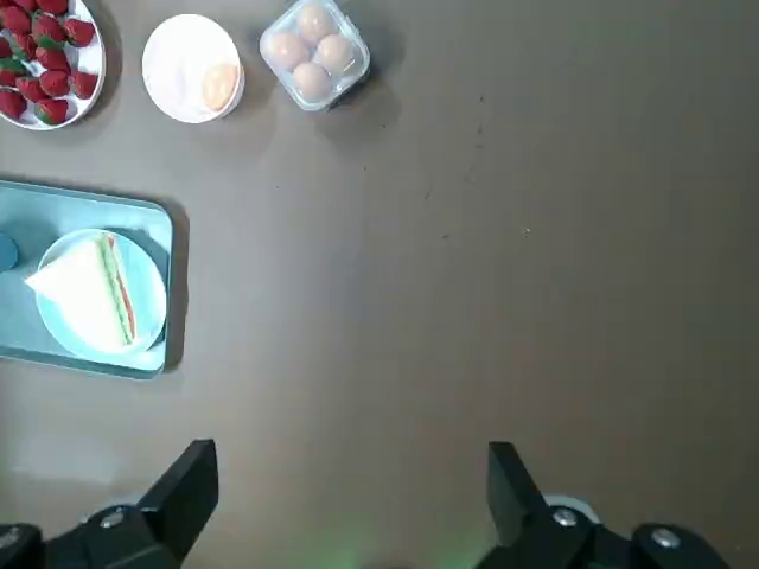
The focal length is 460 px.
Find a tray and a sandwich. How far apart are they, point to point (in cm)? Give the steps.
Tray: pixel (38, 213), depth ≈ 61.8 cm
Sandwich: pixel (85, 281), depth ≈ 56.5 cm
Offset across the image ≈ 13.5 cm
Depth offset = 61.8 - 56.5 = 5.3 cm
Distance = √(offset across the image² + depth offset²) = √(13.5² + 5.3²) = 14.5 cm
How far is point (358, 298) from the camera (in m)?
0.61
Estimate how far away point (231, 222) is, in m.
0.60
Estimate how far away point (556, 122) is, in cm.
54.6
